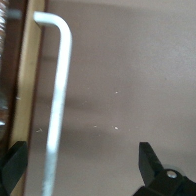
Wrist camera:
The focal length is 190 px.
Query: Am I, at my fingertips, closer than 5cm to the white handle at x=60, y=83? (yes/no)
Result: No
